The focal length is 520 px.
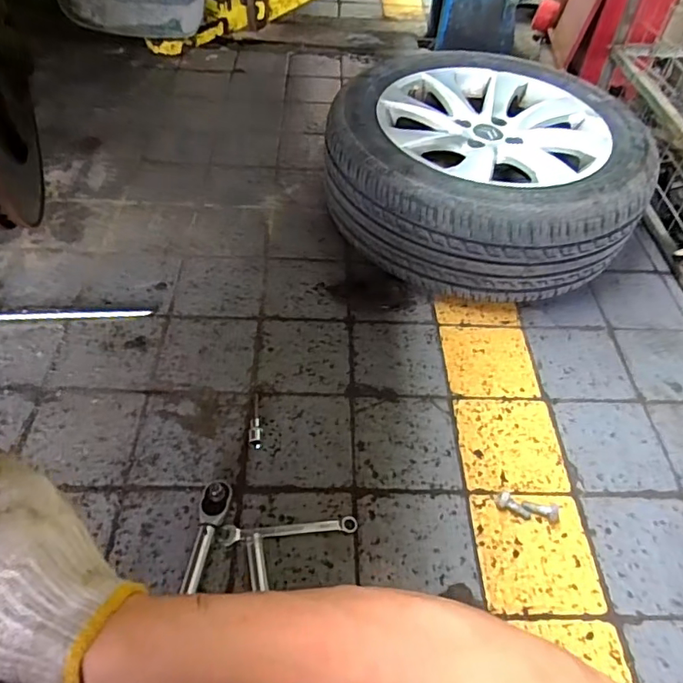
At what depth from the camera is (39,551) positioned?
0.26 m

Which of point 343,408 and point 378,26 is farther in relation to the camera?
point 378,26

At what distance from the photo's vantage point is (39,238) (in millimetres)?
991

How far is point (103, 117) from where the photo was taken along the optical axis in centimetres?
127.2

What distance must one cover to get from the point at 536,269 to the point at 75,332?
0.76 metres

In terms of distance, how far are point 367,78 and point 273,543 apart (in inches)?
34.46

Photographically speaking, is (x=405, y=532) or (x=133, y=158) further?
(x=133, y=158)

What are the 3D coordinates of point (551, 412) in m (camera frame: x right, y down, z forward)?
(0.328, 0.111, 0.811)

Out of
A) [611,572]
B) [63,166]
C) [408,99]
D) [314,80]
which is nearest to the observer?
[611,572]

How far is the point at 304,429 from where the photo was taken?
0.77m

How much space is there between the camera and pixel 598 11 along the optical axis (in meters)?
1.36

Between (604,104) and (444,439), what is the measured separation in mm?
742

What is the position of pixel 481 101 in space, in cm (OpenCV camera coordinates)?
(28.7, -49.0, 106.4)

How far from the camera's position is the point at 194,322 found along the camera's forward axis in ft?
2.89

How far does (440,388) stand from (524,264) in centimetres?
24.4

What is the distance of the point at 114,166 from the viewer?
1154mm

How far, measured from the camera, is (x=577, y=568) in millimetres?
661

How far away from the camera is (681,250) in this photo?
3.308ft

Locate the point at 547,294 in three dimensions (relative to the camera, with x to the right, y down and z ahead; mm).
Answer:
(365, -82, 921)

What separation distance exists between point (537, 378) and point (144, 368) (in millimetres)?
631

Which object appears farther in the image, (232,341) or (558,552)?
(232,341)

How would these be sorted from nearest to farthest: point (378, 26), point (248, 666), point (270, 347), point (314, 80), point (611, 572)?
point (248, 666)
point (611, 572)
point (270, 347)
point (314, 80)
point (378, 26)

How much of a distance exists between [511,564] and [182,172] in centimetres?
99.7
